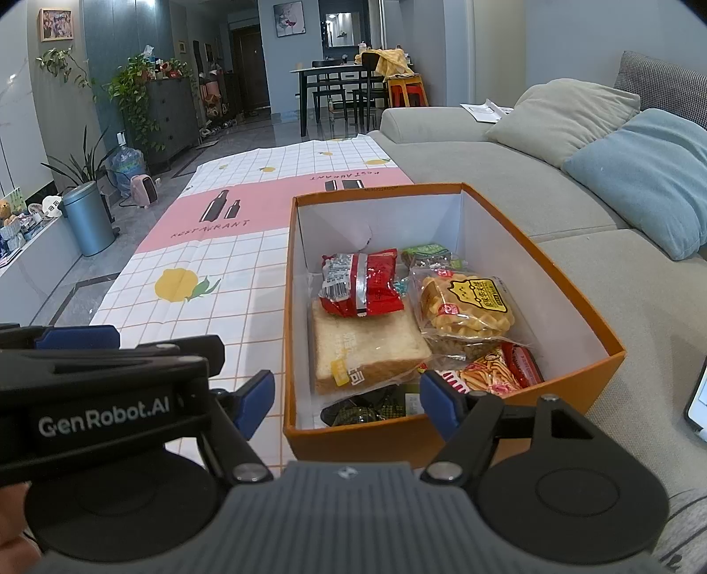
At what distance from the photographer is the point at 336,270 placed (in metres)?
0.336

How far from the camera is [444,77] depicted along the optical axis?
2.071m

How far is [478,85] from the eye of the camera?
81.37 inches

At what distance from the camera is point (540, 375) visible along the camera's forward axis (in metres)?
0.251

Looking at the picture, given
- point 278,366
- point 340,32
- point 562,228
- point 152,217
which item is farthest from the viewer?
point 340,32

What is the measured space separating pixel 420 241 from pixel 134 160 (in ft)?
8.652

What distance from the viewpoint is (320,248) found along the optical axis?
1.307 feet

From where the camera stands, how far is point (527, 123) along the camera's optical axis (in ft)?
2.648

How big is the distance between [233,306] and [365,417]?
0.232 m

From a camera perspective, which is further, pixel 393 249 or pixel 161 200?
pixel 161 200

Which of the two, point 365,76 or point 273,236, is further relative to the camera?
point 365,76

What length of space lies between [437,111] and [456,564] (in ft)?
4.371

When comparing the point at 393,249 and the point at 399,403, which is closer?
the point at 399,403

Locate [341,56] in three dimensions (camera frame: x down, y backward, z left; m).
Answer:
(-3.653, -4.020, 0.120)

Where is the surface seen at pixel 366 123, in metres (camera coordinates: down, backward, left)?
(-1.909, -3.242, -0.181)

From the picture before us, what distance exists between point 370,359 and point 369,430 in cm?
12.7

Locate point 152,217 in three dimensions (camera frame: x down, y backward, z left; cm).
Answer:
(-49.7, -172.3, 120.3)

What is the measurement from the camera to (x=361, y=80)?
2901 millimetres

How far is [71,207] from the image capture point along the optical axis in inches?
49.24

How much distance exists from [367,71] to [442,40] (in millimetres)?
912

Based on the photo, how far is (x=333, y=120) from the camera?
3.618 metres

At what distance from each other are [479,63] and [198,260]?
8.554 ft

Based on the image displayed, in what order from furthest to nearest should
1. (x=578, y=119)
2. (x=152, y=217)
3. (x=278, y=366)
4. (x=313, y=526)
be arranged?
(x=152, y=217) → (x=578, y=119) → (x=278, y=366) → (x=313, y=526)
